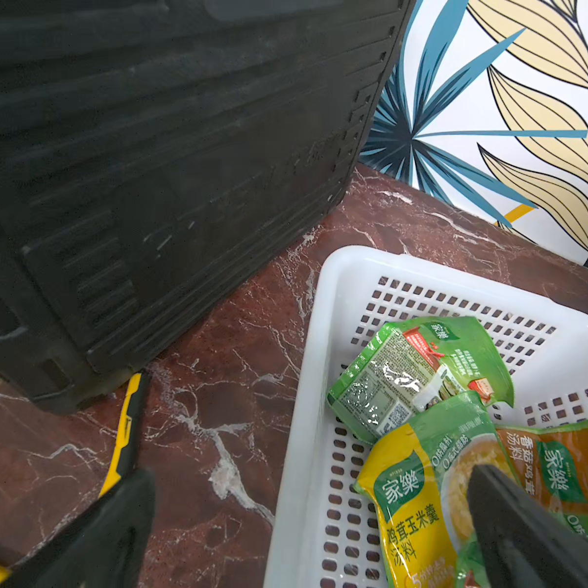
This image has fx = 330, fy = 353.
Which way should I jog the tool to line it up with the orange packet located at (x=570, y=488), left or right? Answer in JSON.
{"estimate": "right"}
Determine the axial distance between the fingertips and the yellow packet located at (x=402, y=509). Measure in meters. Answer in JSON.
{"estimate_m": 0.080}
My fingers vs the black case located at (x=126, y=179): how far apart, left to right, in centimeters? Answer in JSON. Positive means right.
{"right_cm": -8.3}
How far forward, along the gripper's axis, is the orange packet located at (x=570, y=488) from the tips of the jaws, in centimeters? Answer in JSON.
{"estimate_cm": 10.4}
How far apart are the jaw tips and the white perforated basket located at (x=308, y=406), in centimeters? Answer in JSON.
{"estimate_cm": 8.8}
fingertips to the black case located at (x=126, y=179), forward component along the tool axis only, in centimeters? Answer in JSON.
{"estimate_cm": 9.1}
